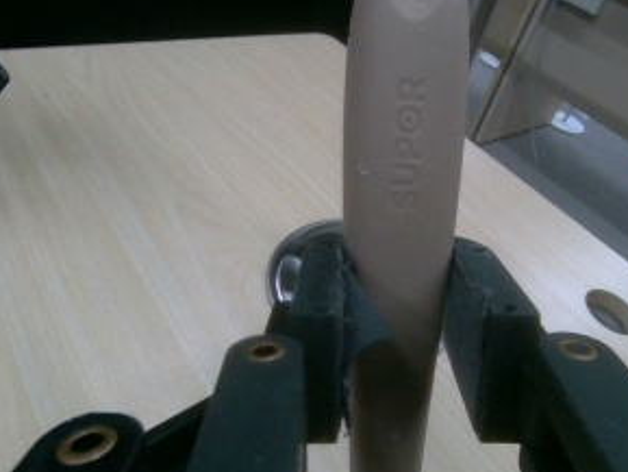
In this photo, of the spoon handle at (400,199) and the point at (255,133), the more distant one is the point at (255,133).
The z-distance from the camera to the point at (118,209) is 38 cm.
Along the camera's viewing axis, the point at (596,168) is 201 cm out.
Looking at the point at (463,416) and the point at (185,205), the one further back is the point at (185,205).
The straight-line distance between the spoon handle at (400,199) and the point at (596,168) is 231 cm.
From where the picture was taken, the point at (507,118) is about 194 cm away.
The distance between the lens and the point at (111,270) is 34 cm.
